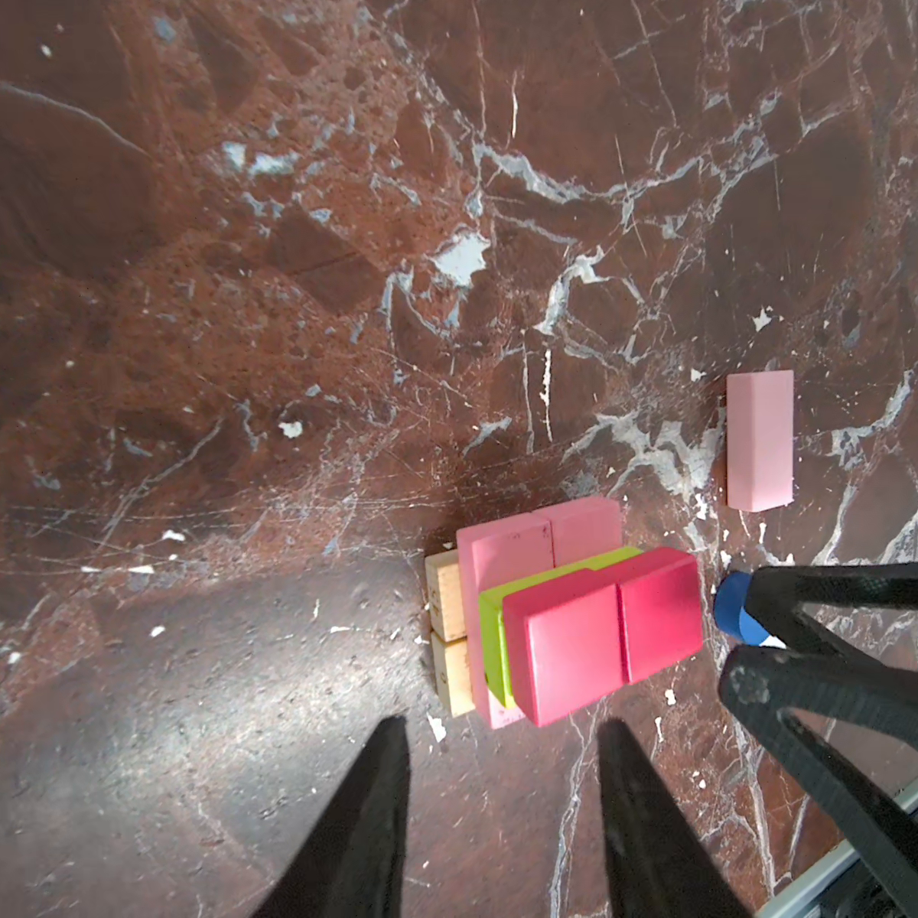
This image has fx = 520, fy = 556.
Suppose we store range-from-camera for the green bar at 495,636 and the loose pink bar at 760,441. Which gets the maximum of the two ranges, the green bar at 495,636 or the loose pink bar at 760,441?

The loose pink bar

To move the loose pink bar at 760,441 farther from the frame's centre, would a left or right pan of the camera help?

Left

Imagine walking toward the camera from a point far beyond both objects along its line of sight. Which would you reach first, the green bar at 495,636 or the loose pink bar at 760,441?

The loose pink bar

If the loose pink bar at 760,441 were knocked straight sideways toward the closer of the photo's left and right edges, which edge would it head for, left or right?

Right

